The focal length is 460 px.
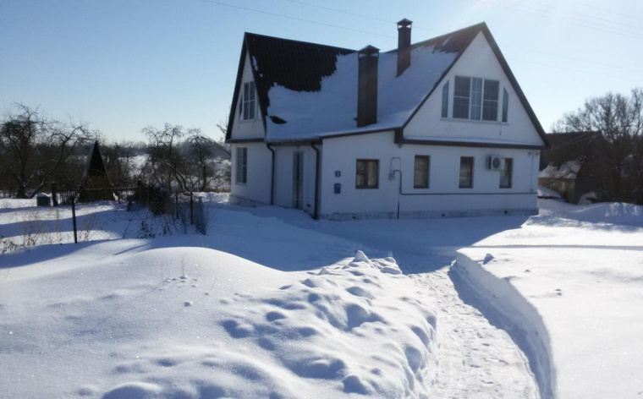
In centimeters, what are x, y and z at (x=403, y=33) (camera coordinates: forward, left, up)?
(2042, -363, 731)

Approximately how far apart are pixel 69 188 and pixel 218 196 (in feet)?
23.6

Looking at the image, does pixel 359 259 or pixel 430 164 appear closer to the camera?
pixel 359 259

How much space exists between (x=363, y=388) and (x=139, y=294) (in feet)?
8.72

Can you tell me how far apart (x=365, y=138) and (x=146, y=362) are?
1253cm

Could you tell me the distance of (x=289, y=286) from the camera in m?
6.13

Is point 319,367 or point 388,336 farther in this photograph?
point 388,336

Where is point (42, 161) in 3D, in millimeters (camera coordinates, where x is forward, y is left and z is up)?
(27969, 16798, 2320)

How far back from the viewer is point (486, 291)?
8359mm

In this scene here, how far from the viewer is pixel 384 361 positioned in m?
4.66

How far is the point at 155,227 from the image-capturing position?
36.6 feet

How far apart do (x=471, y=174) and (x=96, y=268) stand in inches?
597

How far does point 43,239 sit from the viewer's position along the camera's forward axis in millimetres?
9883

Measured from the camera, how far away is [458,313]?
7.16 m

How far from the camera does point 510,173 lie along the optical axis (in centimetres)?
1917

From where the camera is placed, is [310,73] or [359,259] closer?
[359,259]

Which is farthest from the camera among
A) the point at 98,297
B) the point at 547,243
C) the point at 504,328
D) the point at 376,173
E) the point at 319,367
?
the point at 376,173

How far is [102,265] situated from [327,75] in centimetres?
1665

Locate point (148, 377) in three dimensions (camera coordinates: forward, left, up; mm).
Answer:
(3584, 1336, -1375)

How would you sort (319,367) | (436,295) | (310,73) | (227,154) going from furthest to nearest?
(227,154) > (310,73) > (436,295) > (319,367)

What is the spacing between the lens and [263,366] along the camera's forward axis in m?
3.92

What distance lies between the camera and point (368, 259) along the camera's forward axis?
382 inches

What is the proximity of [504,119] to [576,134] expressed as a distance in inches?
1171
